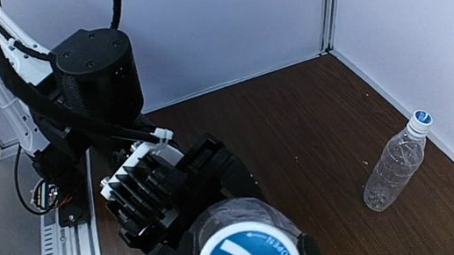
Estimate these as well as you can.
Operator: Is the bottle at pixel (x=400, y=161) farther from the left or right edge of the photo?
[A] left [B] right
Robot: A
Operator: Which way, left or right, should a helper shove the cap at pixel (x=420, y=123), as seen by the camera, so the gap between it and the gripper shrinks?
[A] left [B] right
Robot: A
Operator: Which way should the bottle at pixel (x=400, y=161) slide to get closer to the centre of the photo, left or right?
[A] right [B] left
Robot: B
